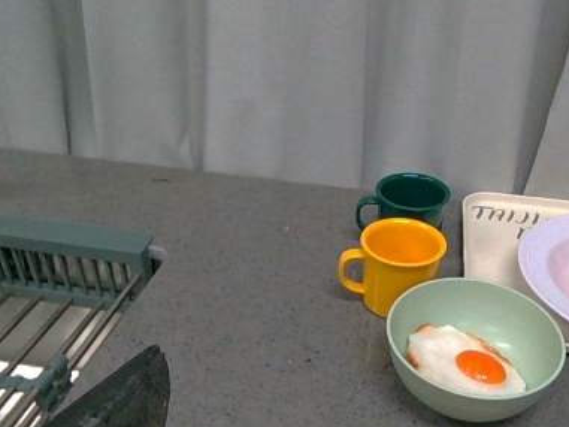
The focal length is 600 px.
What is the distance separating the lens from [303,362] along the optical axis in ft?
1.615

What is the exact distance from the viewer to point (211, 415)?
0.445 m

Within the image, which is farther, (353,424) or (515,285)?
(515,285)

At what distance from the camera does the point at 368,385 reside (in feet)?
1.527

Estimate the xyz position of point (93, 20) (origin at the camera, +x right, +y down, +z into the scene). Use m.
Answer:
(-0.215, -0.220, 0.730)

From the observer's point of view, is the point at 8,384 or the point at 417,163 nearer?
the point at 8,384

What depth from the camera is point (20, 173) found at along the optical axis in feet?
2.672

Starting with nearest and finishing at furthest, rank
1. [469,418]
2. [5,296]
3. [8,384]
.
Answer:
[469,418] < [8,384] < [5,296]

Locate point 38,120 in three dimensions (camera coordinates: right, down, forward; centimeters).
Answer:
(-32.0, -12.1, 83.7)

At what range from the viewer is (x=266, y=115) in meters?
0.744

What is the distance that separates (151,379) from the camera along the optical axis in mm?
94

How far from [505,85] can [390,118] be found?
0.137 metres

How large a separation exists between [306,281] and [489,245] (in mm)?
212

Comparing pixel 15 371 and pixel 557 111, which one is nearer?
pixel 15 371

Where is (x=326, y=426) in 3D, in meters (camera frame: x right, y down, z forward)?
(0.031, 0.158, 0.431)

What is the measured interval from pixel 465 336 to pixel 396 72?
334mm

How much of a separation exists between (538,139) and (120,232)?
0.489 m

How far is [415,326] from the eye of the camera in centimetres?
48.1

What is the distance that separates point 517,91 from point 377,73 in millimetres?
159

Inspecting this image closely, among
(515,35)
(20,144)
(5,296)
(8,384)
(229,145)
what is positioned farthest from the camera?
(20,144)

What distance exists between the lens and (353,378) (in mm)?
474

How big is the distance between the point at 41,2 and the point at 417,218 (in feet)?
1.688

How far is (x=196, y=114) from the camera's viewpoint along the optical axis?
2.560 ft
